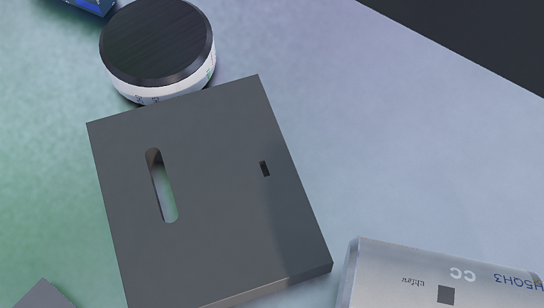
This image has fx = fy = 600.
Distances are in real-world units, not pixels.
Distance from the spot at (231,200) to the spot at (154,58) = 12.2cm
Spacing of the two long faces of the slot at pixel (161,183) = 1.1cm
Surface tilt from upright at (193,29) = 90 degrees
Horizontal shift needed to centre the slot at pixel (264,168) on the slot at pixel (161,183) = 7.0cm
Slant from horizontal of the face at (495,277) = 34 degrees
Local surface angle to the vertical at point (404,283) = 83 degrees
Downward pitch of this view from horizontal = 63 degrees
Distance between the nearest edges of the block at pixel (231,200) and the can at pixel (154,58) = 0.5cm
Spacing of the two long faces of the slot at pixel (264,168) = 0.4cm
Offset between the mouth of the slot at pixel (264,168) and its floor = 0.8cm
